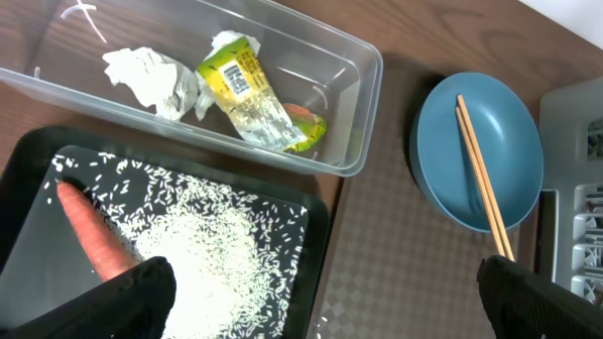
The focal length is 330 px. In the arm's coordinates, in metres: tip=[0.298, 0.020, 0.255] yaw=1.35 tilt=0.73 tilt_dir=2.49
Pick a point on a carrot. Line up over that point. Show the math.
Carrot: pixel (96, 239)
Spot straight below the gripper: (232, 235)
Error right in the image ≈ -0.116 m
Error up in the image ≈ -0.003 m
Image right, in the arm's axes = (cos(yaw), sin(yaw)) = (cos(1.35), sin(1.35)) = (0.219, 0.976)
Image up, in the arm's axes = (-sin(yaw), cos(yaw)) = (-0.976, 0.219)
Move = error right * image right + error up * image up = -0.116 * (0.219, 0.976) + (-0.003) * (-0.976, 0.219) = (-0.022, -0.114) m
Goal = tip + move = (0.298, 0.020) + (-0.022, -0.114) = (0.276, -0.094) m
Length of the move = sqrt((-0.022)^2 + (-0.114)^2) = 0.116 m
Lined up to begin with (within 0.02 m)? 0.116 >= 0.02, so no
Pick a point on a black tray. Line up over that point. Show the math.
Black tray: pixel (314, 218)
Spot straight below the gripper: (232, 235)
Error right in the image ≈ 0.087 m
Error up in the image ≈ 0.019 m
Image right, in the arm's axes = (cos(yaw), sin(yaw)) = (cos(1.35), sin(1.35)) = (0.219, 0.976)
Image up, in the arm's axes = (-sin(yaw), cos(yaw)) = (-0.976, 0.219)
Move = error right * image right + error up * image up = 0.087 * (0.219, 0.976) + 0.019 * (-0.976, 0.219) = (0.001, 0.089) m
Goal = tip + move = (0.298, 0.020) + (0.001, 0.089) = (0.299, 0.109) m
Length of the move = sqrt(0.001^2 + 0.089^2) = 0.089 m
Lined up to begin with (within 0.02 m)? 0.089 >= 0.02, so no
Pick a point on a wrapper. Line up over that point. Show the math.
Wrapper: pixel (252, 96)
Spot straight below the gripper: (232, 235)
Error right in the image ≈ 0.005 m
Error up in the image ≈ 0.132 m
Image right, in the arm's axes = (cos(yaw), sin(yaw)) = (cos(1.35), sin(1.35)) = (0.219, 0.976)
Image up, in the arm's axes = (-sin(yaw), cos(yaw)) = (-0.976, 0.219)
Move = error right * image right + error up * image up = 0.005 * (0.219, 0.976) + 0.132 * (-0.976, 0.219) = (-0.128, 0.034) m
Goal = tip + move = (0.298, 0.020) + (-0.128, 0.034) = (0.170, 0.054) m
Length of the move = sqrt((-0.128)^2 + 0.034^2) = 0.132 m
Lined up to begin with (within 0.02 m)? 0.132 >= 0.02, so no
